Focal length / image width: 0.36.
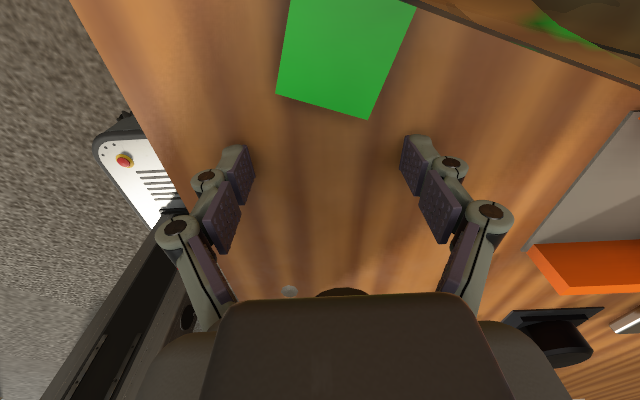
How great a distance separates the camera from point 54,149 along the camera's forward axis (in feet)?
3.17

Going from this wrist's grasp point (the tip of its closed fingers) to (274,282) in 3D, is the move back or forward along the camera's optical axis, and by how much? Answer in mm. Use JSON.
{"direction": "forward", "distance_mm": 98}

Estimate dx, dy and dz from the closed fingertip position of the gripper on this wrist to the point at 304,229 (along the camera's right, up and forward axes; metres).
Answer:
(-0.016, -0.043, 0.049)

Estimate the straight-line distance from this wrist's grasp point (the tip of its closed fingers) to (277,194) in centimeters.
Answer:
4.4

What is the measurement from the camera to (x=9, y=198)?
112.8cm

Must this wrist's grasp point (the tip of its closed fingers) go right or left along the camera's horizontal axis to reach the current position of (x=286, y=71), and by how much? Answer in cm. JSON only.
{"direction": "left", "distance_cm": 1.8}

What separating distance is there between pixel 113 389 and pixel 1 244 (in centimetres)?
160.5

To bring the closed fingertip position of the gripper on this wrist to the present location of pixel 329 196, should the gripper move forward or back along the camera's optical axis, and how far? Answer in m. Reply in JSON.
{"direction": "forward", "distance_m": 0.027}

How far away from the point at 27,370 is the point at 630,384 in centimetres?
487.6

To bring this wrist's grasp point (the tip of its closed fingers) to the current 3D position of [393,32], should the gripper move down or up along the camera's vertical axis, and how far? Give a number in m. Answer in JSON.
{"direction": "up", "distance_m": 0.044}

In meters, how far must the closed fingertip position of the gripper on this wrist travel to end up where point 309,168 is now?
0.02

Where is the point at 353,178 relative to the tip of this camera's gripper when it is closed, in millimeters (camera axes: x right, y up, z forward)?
(18, -6, 18)

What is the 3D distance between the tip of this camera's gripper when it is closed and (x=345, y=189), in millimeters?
30

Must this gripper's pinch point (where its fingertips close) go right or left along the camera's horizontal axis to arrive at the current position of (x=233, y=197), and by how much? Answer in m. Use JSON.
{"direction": "left", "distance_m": 0.045}

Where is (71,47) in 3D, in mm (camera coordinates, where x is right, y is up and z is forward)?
(-752, 461, 743)

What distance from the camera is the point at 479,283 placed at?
75 mm

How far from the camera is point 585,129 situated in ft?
0.45

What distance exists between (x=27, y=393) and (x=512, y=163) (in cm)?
611.7

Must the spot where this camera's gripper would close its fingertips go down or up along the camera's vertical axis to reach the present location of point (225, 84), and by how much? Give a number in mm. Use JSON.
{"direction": "up", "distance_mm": 35}

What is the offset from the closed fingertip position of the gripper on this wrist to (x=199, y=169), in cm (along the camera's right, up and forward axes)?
(-7.7, -0.2, 1.1)
